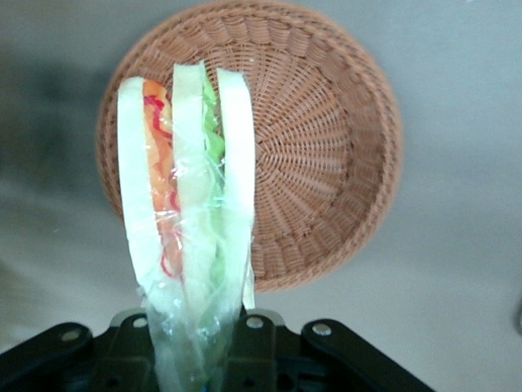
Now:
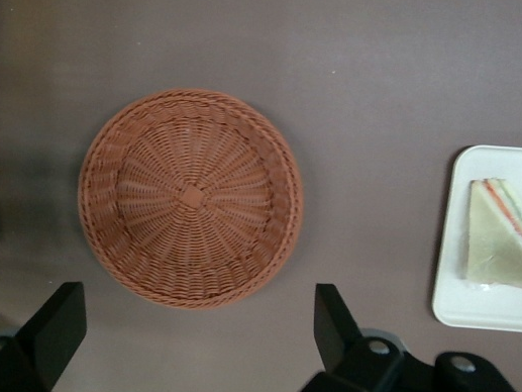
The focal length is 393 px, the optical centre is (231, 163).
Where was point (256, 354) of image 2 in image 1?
hidden
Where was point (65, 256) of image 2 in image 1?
[75, 202]
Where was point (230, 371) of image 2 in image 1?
hidden
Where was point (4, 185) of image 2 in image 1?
[3, 106]
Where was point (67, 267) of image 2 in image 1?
[77, 216]
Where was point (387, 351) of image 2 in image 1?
on the gripper
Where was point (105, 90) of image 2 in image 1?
out of view
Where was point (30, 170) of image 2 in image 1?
[37, 90]
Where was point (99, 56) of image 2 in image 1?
out of view
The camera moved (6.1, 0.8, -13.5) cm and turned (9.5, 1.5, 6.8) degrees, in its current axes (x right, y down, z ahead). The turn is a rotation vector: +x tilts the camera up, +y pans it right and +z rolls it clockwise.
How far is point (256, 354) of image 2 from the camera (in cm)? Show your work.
In image 1: hidden, so can't triangulate
Estimated depth: about 59.2 cm
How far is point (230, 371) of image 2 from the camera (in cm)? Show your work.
In image 1: hidden, so can't triangulate
Estimated depth: about 59.9 cm
